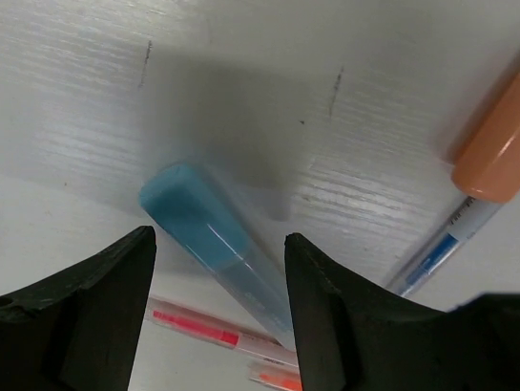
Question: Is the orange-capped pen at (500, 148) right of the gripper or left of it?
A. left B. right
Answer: B

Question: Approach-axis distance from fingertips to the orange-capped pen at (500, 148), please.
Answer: 10 mm

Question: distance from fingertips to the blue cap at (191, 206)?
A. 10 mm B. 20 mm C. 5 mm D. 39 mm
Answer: B

